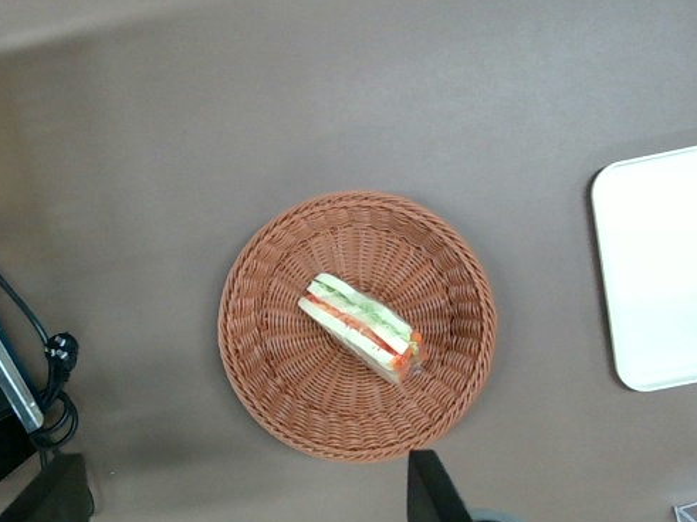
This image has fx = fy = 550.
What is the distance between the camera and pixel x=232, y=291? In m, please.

0.576 m.

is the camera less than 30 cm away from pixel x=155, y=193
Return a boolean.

False

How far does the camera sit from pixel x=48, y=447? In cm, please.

62.6 cm.

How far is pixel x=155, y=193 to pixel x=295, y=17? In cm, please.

25.0 cm.

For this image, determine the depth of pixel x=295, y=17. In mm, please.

606 mm.

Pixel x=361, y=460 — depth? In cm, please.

59.3 cm.

